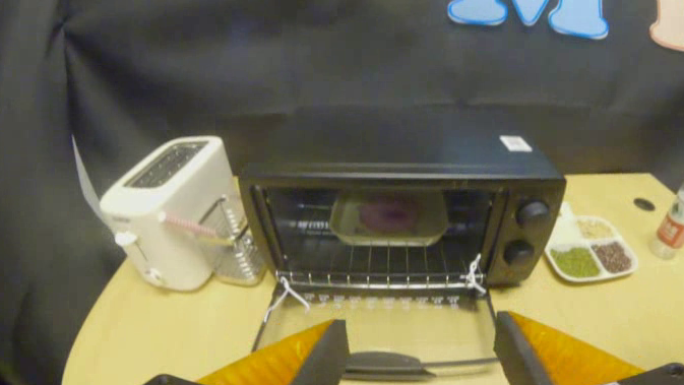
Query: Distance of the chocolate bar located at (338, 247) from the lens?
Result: I don't see the chocolate bar anywhere in the frame.
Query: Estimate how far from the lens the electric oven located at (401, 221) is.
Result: 17.4 inches.
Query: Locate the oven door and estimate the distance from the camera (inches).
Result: (383, 327), 14.6 inches
